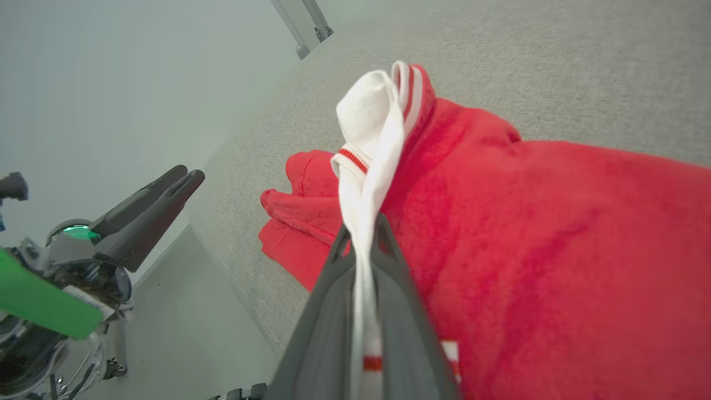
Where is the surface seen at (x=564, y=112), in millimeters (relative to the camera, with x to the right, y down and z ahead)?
(141, -59, 178)

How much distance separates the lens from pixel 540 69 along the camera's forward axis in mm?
209

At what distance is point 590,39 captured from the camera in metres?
0.201

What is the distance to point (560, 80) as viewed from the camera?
193mm

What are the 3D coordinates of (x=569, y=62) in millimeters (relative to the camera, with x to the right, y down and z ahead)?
(163, -104, 198)

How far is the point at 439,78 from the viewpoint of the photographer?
0.264 meters

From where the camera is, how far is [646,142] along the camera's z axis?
143mm

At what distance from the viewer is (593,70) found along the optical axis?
18.4 centimetres

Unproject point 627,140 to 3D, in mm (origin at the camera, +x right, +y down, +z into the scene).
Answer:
(156, -34, 148)

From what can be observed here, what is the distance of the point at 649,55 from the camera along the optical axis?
16.7 centimetres

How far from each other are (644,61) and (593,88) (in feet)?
0.112

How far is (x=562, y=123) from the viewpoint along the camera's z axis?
17.4 cm

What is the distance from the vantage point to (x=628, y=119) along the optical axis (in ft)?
0.506

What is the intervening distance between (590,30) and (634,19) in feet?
0.095
